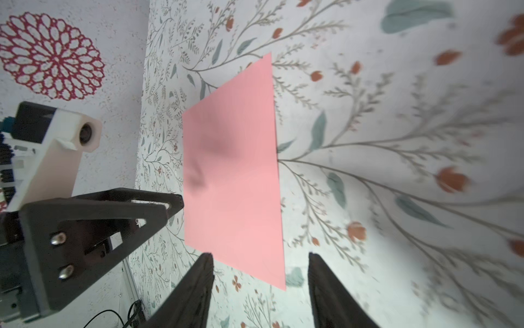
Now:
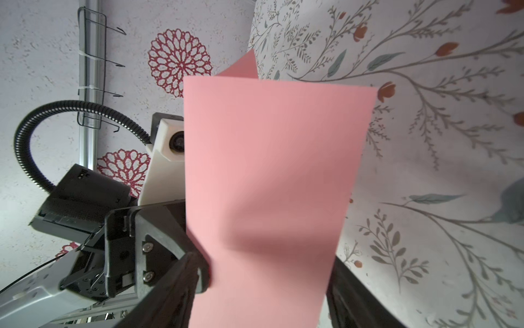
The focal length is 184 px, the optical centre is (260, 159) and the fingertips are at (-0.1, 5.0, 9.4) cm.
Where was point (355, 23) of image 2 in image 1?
[226, 16]
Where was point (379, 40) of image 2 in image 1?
[241, 29]
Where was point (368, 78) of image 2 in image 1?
[238, 61]
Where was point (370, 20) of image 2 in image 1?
[235, 13]
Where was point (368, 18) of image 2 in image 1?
[233, 12]
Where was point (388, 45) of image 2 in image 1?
[247, 33]
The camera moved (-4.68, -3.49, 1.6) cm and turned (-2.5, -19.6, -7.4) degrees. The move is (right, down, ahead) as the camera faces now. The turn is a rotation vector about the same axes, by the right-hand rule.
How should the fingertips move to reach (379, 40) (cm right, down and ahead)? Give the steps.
In image 1: (241, 29)
Lens distortion: small
With the camera's turn undone = (241, 29) rotated by (2.5, 19.6, 7.4) degrees = (324, 14)
Shift in x = 324 − 379 = -55 px
Pixels from centre = 324 − 260 = 64 px
Depth = (focal length × move right − pixels from centre × move ahead) ÷ shift = (184 × (-4.68) − 64 × 1.6) ÷ (-55) = (-861.12 − 102.4) ÷ (-55) = -963.52 ÷ (-55) = 17.5 cm
Right of the camera ≈ 11.4 cm
Down from the camera ≈ -10.7 cm
From the fingertips = (right, down, depth) − fingertips = (11.4, -10.7, 17.5) − (-0.1, 5.0, 9.4) = (11.5, -15.7, 8.1) cm
Between the fingers? no
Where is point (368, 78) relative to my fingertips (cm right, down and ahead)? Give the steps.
In image 1: (238, 61)
Lens distortion: small
With the camera's turn undone = (238, 61) rotated by (2.5, 19.6, 7.4) degrees = (316, 49)
Shift in x = 316 − 368 = -52 px
Pixels from centre = 316 − 260 = 56 px
Depth = (focal length × move right − pixels from centre × move ahead) ÷ shift = (184 × (-4.68) − 56 × 1.6) ÷ (-52) = (-861.12 − 89.6) ÷ (-52) = -950.72 ÷ (-52) = 18.3 cm
Right of the camera ≈ 10.8 cm
Down from the camera ≈ -7.6 cm
From the fingertips = (right, down, depth) − fingertips = (10.8, -7.6, 18.3) − (-0.1, 5.0, 9.4) = (10.9, -12.6, 8.9) cm
Between the fingers? no
